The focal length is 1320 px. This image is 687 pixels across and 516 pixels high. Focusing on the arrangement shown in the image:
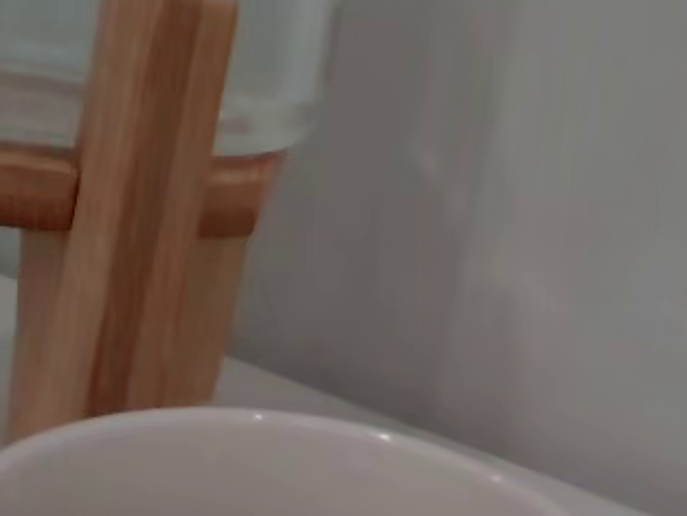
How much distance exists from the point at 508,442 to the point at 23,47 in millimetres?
231

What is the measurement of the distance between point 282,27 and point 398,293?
6.83 inches

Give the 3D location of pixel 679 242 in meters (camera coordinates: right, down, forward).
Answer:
(0.101, -0.004, 0.395)

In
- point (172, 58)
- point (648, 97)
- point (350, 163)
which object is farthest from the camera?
point (350, 163)

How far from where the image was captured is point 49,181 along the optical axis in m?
0.253

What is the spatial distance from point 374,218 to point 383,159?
0.068ft

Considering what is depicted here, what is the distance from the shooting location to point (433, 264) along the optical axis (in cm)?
44.0

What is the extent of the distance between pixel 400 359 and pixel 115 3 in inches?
9.14

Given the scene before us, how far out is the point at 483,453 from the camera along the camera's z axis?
1.442ft

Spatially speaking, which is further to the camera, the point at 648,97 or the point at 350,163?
the point at 350,163

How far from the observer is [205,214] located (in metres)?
0.268

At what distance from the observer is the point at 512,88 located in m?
0.414

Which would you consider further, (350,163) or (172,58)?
(350,163)

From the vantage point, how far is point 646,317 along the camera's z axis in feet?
1.329

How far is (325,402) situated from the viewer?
45.7 cm

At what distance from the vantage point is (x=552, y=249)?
0.417 metres

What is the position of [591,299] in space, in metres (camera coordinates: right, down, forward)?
(0.078, 0.013, 0.413)

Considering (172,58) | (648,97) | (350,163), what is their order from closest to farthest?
(172,58), (648,97), (350,163)

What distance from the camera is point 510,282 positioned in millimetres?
427

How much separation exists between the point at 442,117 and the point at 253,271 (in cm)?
9.4

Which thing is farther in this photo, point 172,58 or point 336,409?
point 336,409

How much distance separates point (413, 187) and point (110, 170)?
0.206m

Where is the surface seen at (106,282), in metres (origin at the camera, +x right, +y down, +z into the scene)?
(-0.042, 0.004, 0.244)
